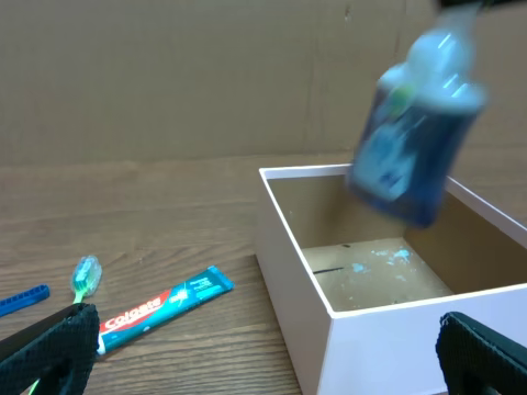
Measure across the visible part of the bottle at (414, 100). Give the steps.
Real size ≈ 6.8 cm
Edge pixels: (378, 84), (470, 125)
Size in the image = sqrt((470 - 378)^2 + (125 - 84)^2) = 101 px
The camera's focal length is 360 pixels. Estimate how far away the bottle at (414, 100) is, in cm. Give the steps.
Depth = focal length * real size / size in the image = 360 * 6.8 / 101 = 24.2 cm
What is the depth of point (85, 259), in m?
0.34
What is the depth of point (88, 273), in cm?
32.8
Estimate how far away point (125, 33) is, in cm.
49.5
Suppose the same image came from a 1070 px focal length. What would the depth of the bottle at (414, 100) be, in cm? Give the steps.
Depth = focal length * real size / size in the image = 1070 * 6.8 / 101 = 72.0 cm
